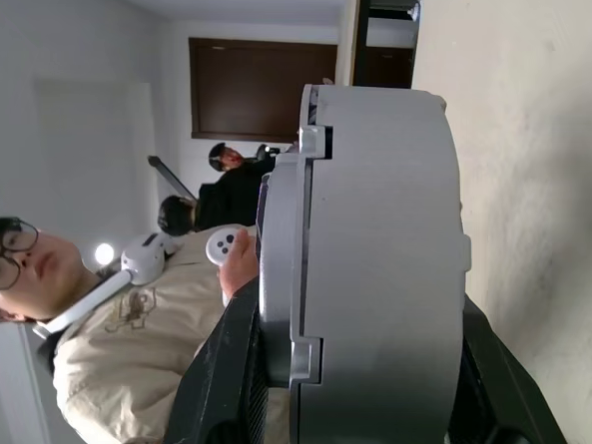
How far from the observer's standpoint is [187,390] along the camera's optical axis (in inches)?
2.52

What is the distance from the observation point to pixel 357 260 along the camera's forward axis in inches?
2.55

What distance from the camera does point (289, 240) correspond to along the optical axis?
7.4cm

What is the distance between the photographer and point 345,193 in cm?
6.8

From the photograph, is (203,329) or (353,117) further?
(203,329)

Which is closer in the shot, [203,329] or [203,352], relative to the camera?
[203,352]

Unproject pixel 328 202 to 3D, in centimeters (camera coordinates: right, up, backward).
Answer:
(0.5, 0.3, -6.8)

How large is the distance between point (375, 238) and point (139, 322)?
649 mm

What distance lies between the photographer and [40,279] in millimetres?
689

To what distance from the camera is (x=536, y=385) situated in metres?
0.064

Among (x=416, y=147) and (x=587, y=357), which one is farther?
(x=587, y=357)

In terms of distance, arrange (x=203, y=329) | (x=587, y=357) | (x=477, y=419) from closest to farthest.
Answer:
(x=477, y=419)
(x=587, y=357)
(x=203, y=329)

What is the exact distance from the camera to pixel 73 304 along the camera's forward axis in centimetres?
72.7

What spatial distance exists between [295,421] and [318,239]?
1.23 inches

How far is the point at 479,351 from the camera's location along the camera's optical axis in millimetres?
69

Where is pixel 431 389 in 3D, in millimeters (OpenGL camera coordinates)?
(22, -27, -63)

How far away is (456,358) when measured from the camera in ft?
0.205

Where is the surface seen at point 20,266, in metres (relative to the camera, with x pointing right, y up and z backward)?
(-0.478, -0.078, -0.676)

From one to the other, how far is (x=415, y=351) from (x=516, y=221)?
0.896ft

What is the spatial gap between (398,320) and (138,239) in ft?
2.528

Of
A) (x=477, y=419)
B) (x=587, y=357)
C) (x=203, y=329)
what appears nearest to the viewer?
(x=477, y=419)

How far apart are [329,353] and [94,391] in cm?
57.6
